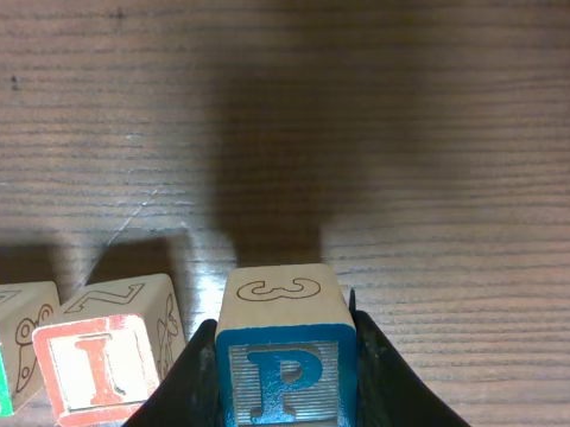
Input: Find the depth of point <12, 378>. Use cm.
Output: 10.1
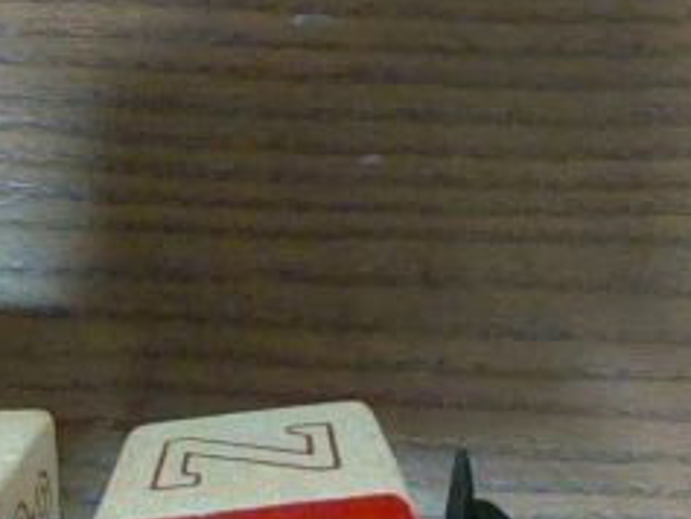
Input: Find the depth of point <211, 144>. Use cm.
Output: 11.0
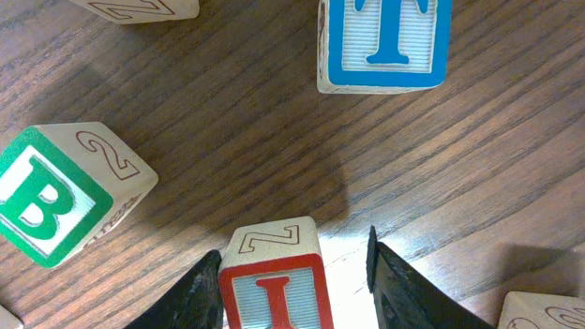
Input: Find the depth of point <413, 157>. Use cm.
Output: 11.0
